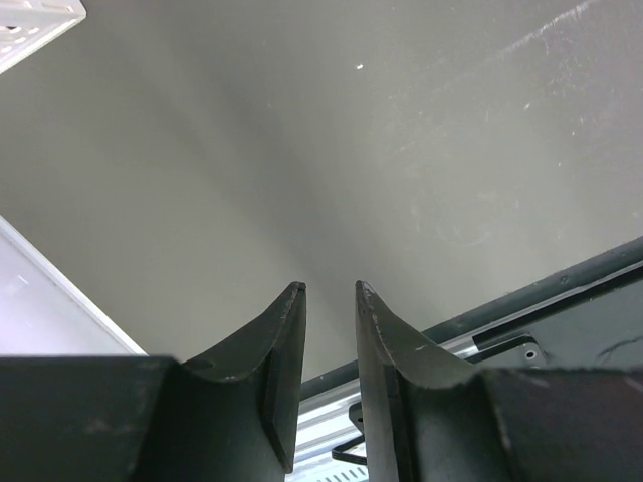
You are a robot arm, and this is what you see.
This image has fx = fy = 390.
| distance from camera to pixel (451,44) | 25.6 cm. |
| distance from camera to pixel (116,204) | 32.2 cm. |
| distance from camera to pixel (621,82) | 26.1 cm. |
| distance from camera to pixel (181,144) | 29.6 cm. |
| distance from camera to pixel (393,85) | 27.0 cm. |
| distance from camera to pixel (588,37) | 25.0 cm. |
